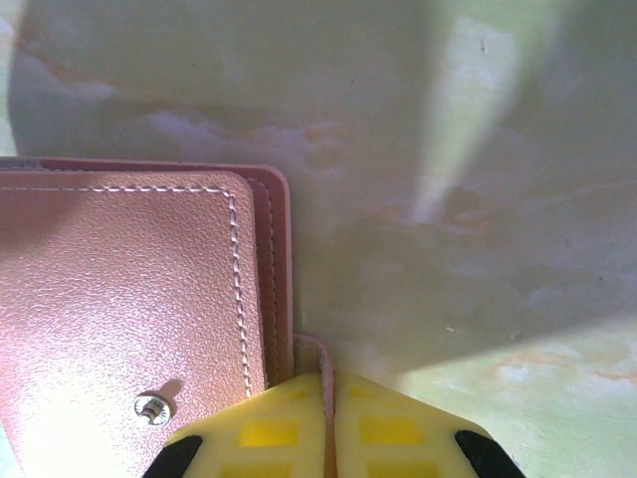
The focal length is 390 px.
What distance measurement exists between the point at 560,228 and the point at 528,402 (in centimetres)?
4.3

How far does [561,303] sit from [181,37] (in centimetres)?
9.4

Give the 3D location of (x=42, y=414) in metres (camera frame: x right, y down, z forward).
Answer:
(-0.064, 0.040, 0.088)

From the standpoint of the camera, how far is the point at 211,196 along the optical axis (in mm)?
67

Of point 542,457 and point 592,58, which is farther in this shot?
point 542,457

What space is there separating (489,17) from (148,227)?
0.069m

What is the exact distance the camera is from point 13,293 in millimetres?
77

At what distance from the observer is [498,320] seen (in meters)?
0.084

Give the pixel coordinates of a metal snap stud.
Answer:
(149, 406)

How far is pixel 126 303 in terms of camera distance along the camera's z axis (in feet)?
0.247

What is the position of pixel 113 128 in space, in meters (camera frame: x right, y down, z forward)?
(-0.045, -0.024, 0.084)

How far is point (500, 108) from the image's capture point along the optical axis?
69 mm

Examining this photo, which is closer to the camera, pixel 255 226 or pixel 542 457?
pixel 255 226

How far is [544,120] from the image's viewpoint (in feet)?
0.226

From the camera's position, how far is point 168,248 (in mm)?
70

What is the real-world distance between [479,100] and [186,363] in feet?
0.250

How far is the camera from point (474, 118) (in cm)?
7.1
